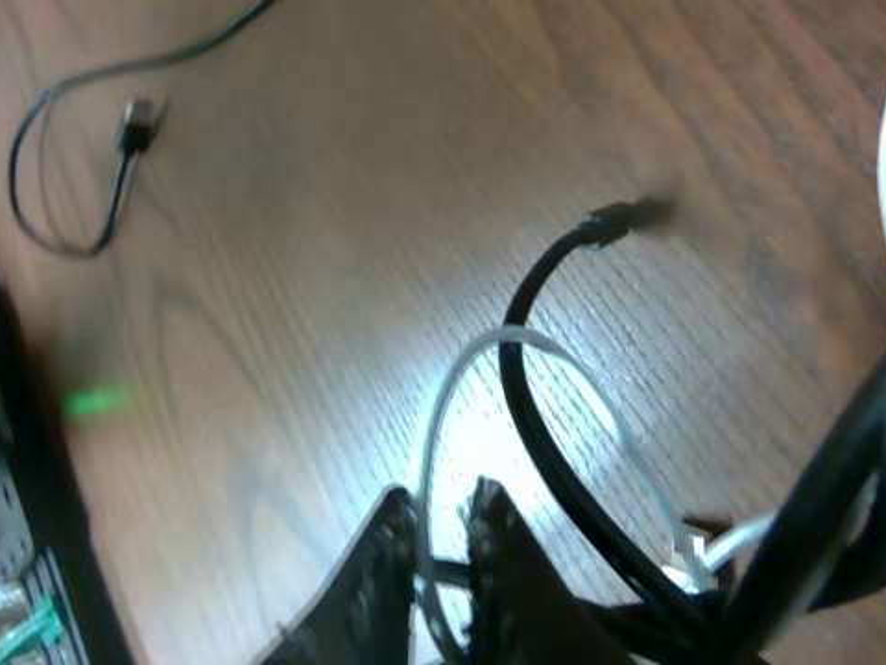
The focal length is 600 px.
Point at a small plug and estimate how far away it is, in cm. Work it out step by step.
Pixel: (141, 119)
Endpoints: (130, 154), (147, 101)
Size in the image = √((147 - 130)² + (154 - 101)²) = 56 px
True size ≈ 3.0 cm
Distance = focal length · true size / size in the image = 600 · 3.0 / 56 = 32.1 cm
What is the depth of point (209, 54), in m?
0.290
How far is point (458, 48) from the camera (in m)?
0.210
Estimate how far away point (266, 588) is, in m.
0.279
